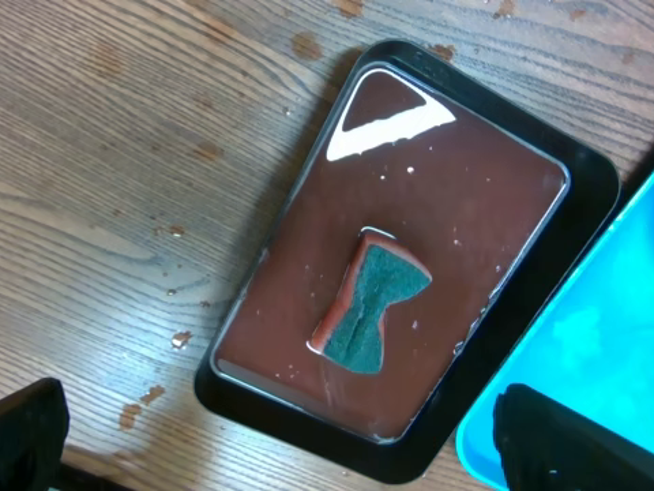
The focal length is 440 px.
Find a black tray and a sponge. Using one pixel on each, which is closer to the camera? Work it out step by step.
Black tray: at (394, 463), depth ~ 35.0 cm
Sponge: at (387, 277), depth ~ 29.9 cm
Depths: 29.9 < 35.0
Answer: sponge
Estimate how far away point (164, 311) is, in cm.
33.2
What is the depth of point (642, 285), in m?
0.33
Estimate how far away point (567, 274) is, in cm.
29.5
